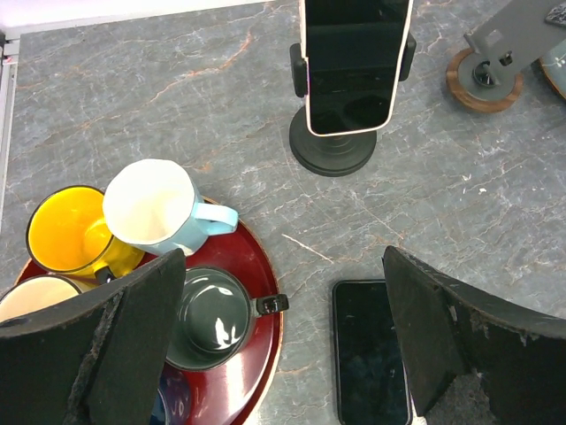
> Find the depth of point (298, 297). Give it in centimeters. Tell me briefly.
The depth is 39.4 cm.
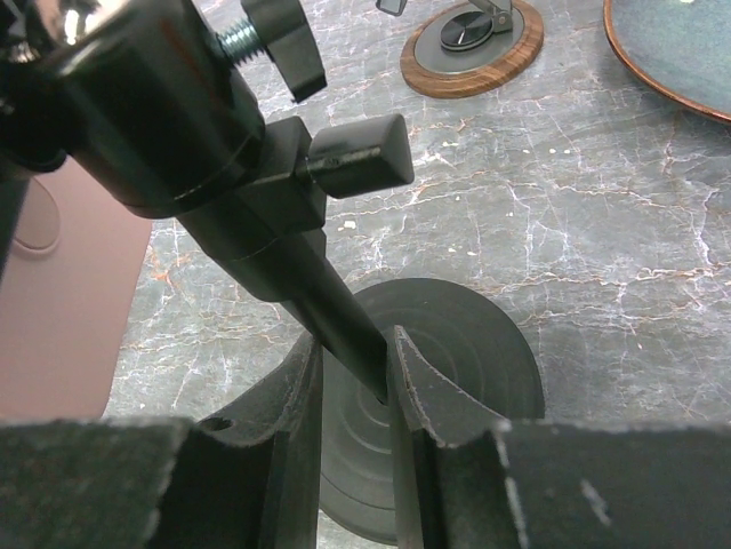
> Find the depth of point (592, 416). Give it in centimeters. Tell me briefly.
The depth is 17.0 cm.
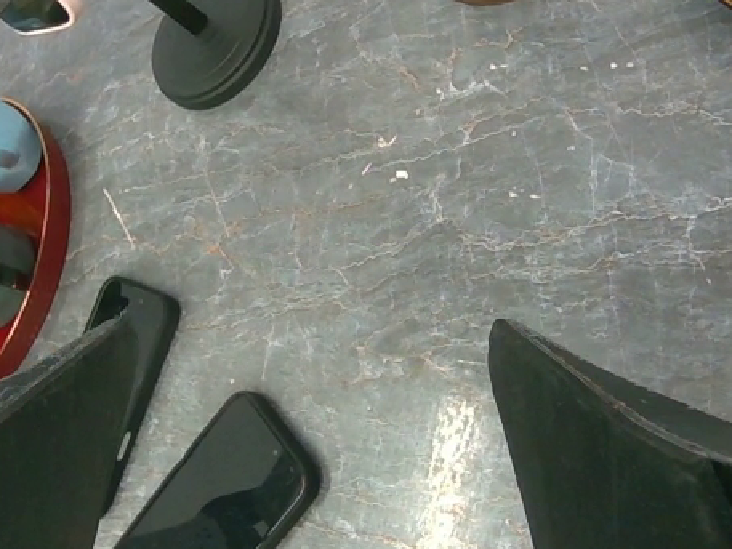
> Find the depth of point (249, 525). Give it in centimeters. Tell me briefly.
The depth is 32.7 cm.
